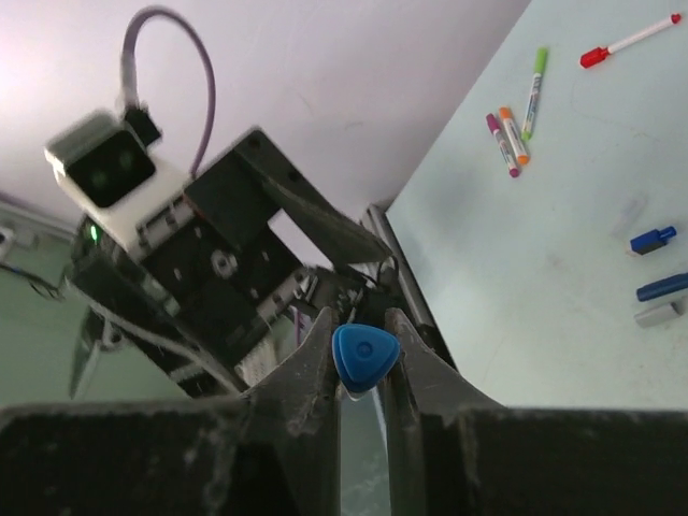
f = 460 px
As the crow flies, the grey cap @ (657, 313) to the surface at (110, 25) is 78 centimetres.
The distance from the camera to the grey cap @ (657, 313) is 34 centimetres.
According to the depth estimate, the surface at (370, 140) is 86 centimetres from the camera.
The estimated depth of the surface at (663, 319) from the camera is 34 centimetres.
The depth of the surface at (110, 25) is 69 centimetres.
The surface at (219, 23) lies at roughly 73 centimetres from the camera.
